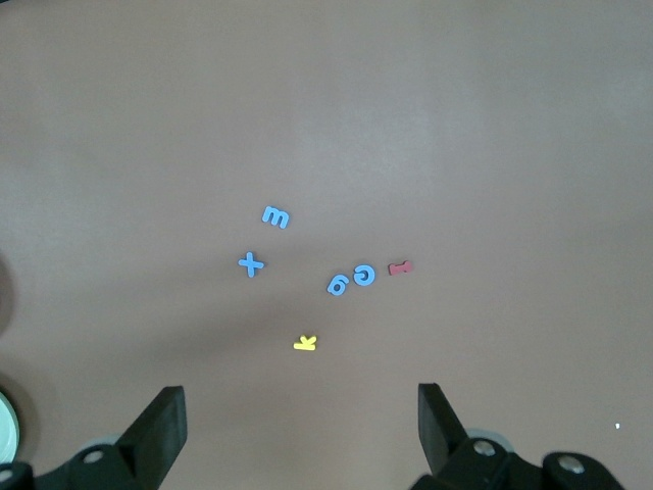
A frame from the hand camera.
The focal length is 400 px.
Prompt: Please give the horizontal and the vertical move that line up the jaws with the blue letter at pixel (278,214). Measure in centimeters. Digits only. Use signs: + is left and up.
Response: [+6, +6]

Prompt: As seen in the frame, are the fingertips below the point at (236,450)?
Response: no

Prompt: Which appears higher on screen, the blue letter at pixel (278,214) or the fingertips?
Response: the blue letter at pixel (278,214)

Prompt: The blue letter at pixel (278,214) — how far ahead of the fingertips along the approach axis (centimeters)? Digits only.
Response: 43

